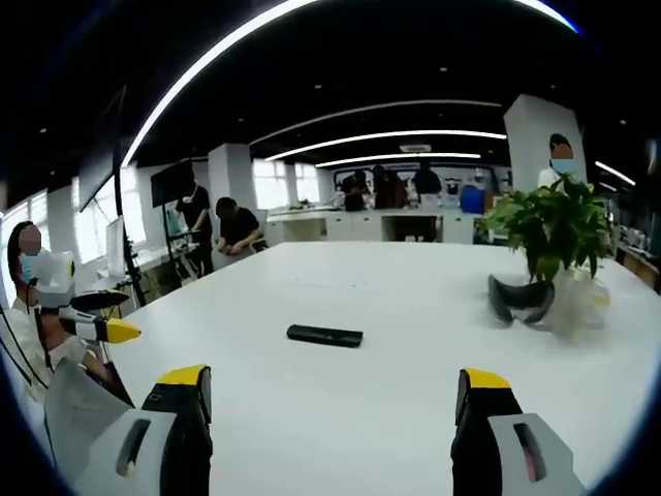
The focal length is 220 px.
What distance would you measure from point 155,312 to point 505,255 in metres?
1.35

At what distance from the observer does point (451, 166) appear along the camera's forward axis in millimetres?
3864

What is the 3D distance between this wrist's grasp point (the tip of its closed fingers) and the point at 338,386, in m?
0.20

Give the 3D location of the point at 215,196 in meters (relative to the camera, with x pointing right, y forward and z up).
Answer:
(-2.133, 3.444, 1.224)

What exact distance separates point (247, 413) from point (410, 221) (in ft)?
9.28

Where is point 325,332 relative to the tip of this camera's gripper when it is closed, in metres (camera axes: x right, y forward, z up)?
(-0.023, 0.274, -0.075)

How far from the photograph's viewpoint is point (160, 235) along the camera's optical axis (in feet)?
9.12

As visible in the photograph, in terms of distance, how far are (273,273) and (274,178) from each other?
165.59 inches

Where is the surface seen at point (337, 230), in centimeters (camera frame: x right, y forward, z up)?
(6.6, 282.8, 42.8)

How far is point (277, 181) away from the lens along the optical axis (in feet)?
14.61

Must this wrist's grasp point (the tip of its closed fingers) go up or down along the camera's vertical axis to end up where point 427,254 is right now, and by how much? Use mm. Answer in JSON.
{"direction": "up", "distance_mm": 92}

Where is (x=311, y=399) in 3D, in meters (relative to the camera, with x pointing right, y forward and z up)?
(-0.029, 0.262, -0.189)

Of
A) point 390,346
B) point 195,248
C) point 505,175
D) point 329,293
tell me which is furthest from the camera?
point 505,175

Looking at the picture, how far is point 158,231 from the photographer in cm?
275.7

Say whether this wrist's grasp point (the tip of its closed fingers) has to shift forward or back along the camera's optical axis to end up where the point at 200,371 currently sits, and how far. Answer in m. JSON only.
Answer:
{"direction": "back", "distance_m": 0.040}

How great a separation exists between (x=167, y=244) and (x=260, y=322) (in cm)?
163.6

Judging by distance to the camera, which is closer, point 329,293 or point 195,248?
point 329,293

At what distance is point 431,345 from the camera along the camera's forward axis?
13.33 inches

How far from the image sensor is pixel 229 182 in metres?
3.25

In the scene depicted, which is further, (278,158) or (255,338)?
(278,158)

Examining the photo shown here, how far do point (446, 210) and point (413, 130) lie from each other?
1872mm

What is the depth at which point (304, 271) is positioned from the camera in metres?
0.78

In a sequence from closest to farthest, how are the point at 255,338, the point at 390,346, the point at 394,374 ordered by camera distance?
the point at 394,374 < the point at 390,346 < the point at 255,338

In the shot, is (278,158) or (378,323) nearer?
(378,323)

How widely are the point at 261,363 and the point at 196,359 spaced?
0.15 metres

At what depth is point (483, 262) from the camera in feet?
2.21

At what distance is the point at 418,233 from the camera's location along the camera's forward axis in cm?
269.8
